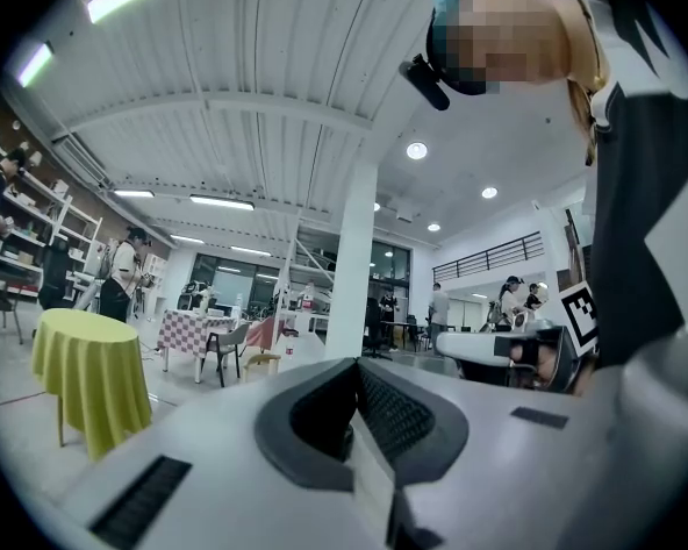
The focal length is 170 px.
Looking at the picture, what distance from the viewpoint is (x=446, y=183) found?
14.593 feet

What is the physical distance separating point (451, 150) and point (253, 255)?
20.407ft

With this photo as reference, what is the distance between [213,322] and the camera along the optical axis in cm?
181.9

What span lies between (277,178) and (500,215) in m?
7.51

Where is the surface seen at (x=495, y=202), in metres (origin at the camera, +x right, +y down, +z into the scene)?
(5.255, -2.511, 4.657)

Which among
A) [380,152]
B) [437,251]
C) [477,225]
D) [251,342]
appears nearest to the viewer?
[380,152]

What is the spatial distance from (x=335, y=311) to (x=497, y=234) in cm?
711.8

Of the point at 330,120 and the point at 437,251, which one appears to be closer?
the point at 330,120

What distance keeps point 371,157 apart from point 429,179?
3.83m

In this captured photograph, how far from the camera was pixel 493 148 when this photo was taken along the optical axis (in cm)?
289.0

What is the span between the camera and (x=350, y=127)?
1385 millimetres

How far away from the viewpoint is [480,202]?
4881mm

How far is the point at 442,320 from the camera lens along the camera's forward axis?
358.7 cm

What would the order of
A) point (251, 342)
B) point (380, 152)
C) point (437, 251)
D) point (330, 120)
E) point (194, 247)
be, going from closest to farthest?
point (330, 120) → point (380, 152) → point (251, 342) → point (194, 247) → point (437, 251)

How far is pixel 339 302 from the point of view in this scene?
141.7 centimetres

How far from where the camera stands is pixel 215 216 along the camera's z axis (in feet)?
11.97

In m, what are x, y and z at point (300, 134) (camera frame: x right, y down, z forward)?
(-0.513, -1.606, 1.666)

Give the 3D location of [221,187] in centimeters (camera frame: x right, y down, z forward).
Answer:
(-222.2, -155.8, 262.8)

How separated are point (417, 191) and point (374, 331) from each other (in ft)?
14.95

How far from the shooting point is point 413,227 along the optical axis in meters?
7.16

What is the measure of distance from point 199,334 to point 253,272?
3.95 metres

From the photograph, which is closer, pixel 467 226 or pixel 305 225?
pixel 305 225

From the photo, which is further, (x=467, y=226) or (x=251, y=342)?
(x=467, y=226)
